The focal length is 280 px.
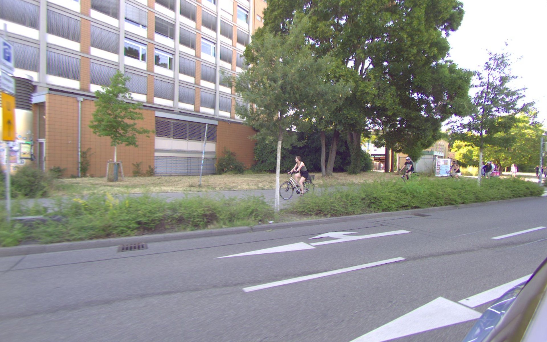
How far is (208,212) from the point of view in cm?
683

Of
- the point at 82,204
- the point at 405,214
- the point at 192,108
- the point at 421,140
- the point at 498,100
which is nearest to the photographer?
the point at 82,204

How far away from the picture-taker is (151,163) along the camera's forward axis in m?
20.9

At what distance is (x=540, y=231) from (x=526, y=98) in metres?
8.65

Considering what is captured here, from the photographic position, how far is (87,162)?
17.8 m

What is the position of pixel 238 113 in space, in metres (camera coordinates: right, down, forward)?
(-0.93, -1.56, 8.48)

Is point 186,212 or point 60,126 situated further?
point 60,126

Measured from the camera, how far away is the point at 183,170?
75.6ft

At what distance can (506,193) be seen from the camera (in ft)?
43.4

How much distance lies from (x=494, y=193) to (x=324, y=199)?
9221 mm

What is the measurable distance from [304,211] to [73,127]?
16058 mm

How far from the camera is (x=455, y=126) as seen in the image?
14417 mm

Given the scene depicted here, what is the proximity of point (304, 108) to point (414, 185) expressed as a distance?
5023 millimetres

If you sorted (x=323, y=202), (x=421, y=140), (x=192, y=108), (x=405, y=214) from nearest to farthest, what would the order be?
(x=323, y=202) → (x=405, y=214) → (x=421, y=140) → (x=192, y=108)

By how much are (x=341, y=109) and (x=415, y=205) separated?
32.4 feet

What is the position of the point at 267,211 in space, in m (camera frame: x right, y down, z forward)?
(-0.08, 1.16, 7.77)

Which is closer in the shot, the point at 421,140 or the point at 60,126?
the point at 60,126

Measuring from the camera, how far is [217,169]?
25.3 meters

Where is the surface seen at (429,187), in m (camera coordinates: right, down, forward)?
(6.22, 0.74, 11.04)

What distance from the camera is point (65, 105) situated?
667 inches

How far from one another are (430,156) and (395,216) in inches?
967

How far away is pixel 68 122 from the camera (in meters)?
17.0

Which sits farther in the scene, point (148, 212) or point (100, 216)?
point (148, 212)
